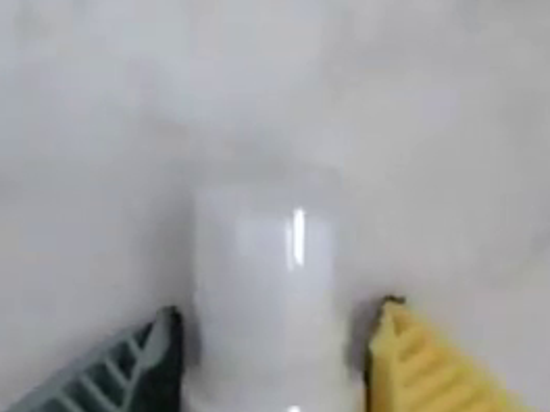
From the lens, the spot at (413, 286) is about 137 millimetres away.
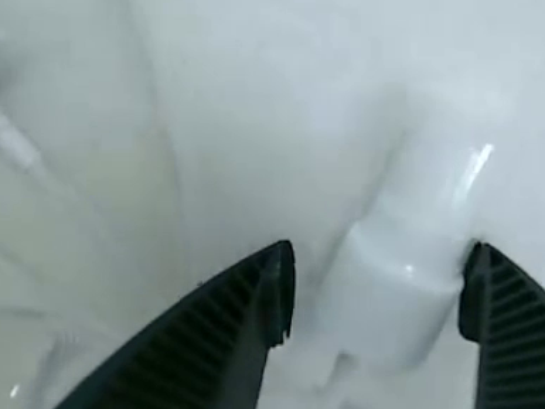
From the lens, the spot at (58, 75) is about 122 millimetres away.
